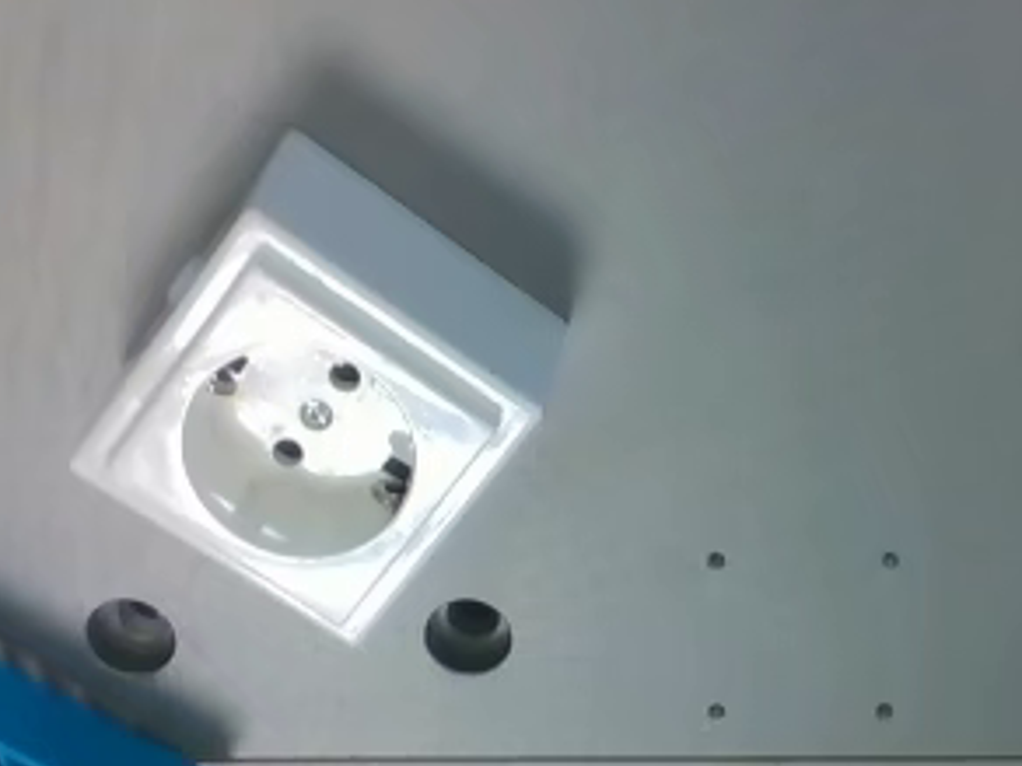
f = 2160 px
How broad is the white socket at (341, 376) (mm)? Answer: Around 60 millimeters, I'd say.
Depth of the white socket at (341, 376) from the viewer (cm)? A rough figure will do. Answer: 38 centimeters or so.
